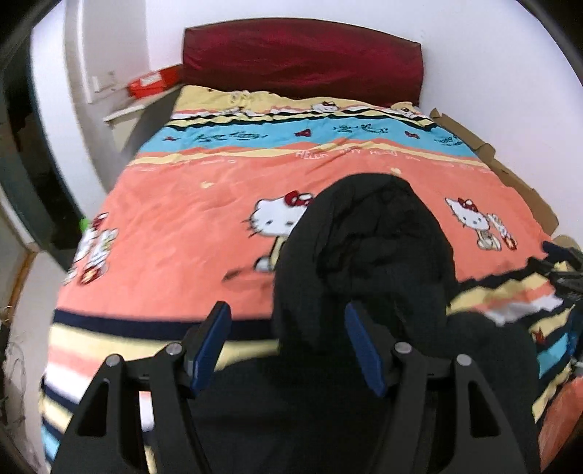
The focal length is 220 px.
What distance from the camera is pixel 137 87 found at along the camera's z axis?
74.0cm

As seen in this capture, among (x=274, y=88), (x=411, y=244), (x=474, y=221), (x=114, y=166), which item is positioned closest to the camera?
(x=411, y=244)

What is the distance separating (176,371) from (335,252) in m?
0.22

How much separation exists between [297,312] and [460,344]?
0.22 metres

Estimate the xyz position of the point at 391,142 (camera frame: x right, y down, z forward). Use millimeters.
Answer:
(395, -394, 724)

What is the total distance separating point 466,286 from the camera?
326mm

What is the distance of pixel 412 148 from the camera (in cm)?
72.0

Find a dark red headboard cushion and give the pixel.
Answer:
(302,62)

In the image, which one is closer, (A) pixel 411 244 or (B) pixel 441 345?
(B) pixel 441 345

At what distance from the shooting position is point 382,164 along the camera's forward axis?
0.60m

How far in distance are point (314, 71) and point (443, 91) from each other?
31.18 inches

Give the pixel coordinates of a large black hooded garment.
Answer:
[368,248]

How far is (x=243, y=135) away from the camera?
2.380ft

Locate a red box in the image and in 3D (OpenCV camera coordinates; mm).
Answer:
(151, 82), at (-694, -828, 745)

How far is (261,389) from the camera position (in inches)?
6.76

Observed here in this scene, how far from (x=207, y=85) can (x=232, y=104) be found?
235mm

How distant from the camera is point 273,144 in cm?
67.4

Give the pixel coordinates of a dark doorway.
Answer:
(22,146)

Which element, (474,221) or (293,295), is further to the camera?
(474,221)

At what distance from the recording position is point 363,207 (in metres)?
0.28

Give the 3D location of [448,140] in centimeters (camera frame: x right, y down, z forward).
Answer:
(77.4, -50.2, 77.9)
